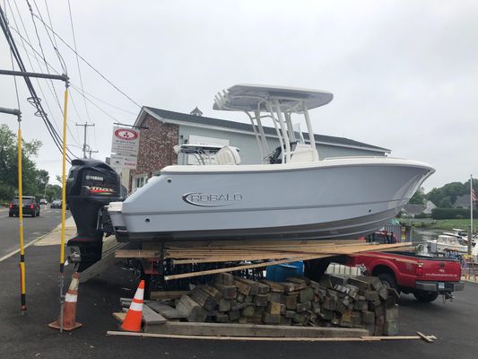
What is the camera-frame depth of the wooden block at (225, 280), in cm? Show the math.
Edges: (215, 278), (233, 280)
Actual span across the view: about 25.8 cm
Span in the image = sqrt((233 - 215)^2 + (280 - 278)^2) = 18 px
Focal length: about 400 px
Depth = focal length * actual span / span in the image = 400 * 25.8 / 18 = 573.3 cm
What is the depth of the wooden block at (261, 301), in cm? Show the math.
Edges: (253, 300), (268, 300)
Actual span across the view: about 19.3 cm
Span in the image = 268 - 253 = 15 px
Depth = focal length * actual span / span in the image = 400 * 19.3 / 15 = 514.7 cm
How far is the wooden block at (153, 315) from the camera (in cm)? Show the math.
Edges: (143, 305), (166, 321)
Actual span across the view: about 35.5 cm
Span in the image = sqrt((166 - 143)^2 + (321 - 305)^2) = 28 px
Depth = focal length * actual span / span in the image = 400 * 35.5 / 28 = 507.1 cm
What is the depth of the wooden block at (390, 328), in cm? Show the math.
Edges: (390, 320), (390, 335)
Actual span across the view: about 22.6 cm
Span in the image = 335 - 320 = 15 px
Depth = focal length * actual span / span in the image = 400 * 22.6 / 15 = 602.7 cm
